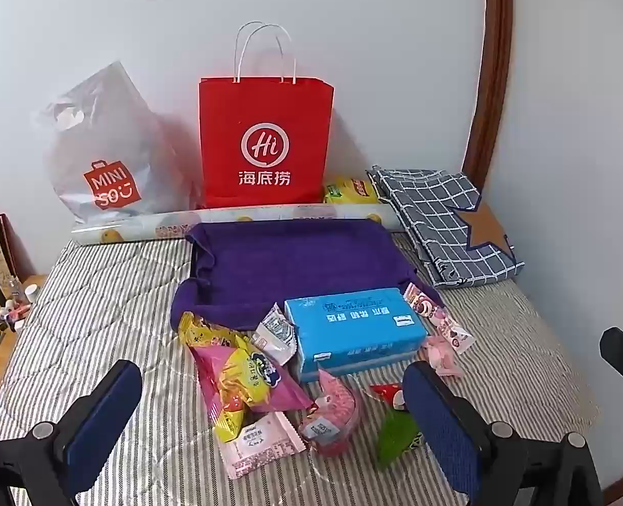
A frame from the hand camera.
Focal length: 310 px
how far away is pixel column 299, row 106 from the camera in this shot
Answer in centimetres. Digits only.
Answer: 49.7
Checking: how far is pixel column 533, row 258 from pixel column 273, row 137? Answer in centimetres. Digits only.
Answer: 64.5
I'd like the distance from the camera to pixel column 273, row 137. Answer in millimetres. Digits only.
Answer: 525
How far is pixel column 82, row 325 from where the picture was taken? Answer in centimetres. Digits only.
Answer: 34.3
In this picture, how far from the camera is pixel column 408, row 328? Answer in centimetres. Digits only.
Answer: 34.6
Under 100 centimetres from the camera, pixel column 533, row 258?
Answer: Yes
